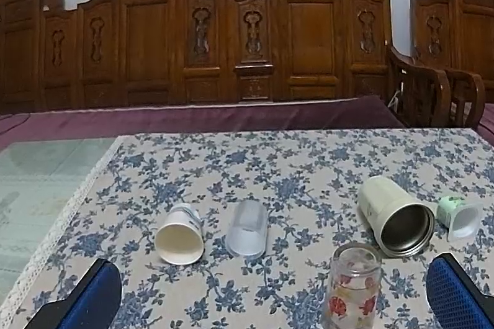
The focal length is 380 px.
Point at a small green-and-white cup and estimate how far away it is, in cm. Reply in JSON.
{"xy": [460, 216], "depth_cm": 55.9}
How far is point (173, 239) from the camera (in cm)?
52.0
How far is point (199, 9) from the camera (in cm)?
153.9
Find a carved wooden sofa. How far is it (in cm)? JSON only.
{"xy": [182, 52], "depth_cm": 157.5}
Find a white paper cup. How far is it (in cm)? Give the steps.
Position in the image: (182, 234)
Edges: (175, 205), (181, 266)
Size in pixels = √((181 − 175)² + (266 − 205)²) = 61 px
True size ≈ 9.1 cm
Distance = focal length × true size / size in pixels = 380 × 9.1 / 61 = 56.7 cm
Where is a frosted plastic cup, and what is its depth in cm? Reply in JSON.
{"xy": [248, 229], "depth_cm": 54.3}
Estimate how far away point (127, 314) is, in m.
0.436
